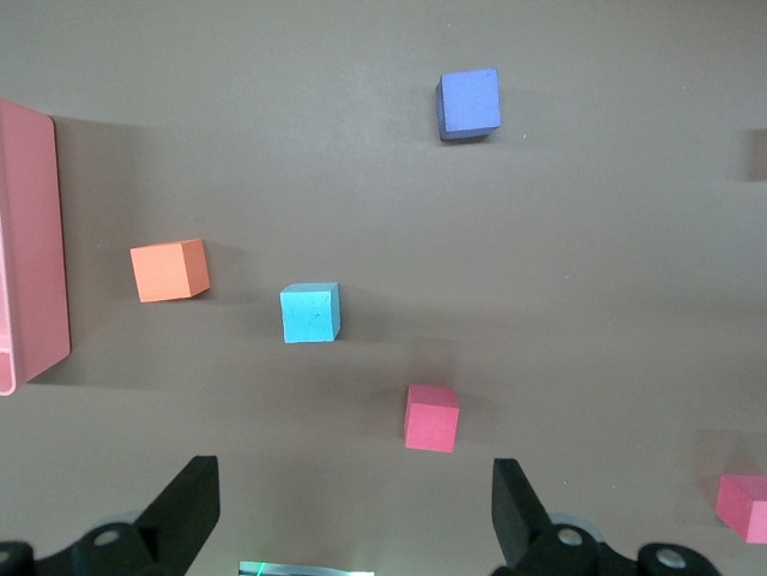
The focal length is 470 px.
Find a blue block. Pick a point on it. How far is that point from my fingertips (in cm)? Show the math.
Where the fingertips would meet: at (358, 469), depth ≈ 16.4 cm
Blue block: at (467, 95), depth ≈ 48.5 cm
Ahead = object depth - fingertip depth = 48.5 - 16.4 = 32.1 cm
Right of the fingertips ≈ 9.5 cm
Down from the fingertips ≈ -26.9 cm
Total distance = √(ahead² + right² + down²) = √(32.1² + 9.5² + (-26.9)²) = 42.9 cm
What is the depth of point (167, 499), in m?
0.12
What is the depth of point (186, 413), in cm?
62.2
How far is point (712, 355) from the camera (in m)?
0.60
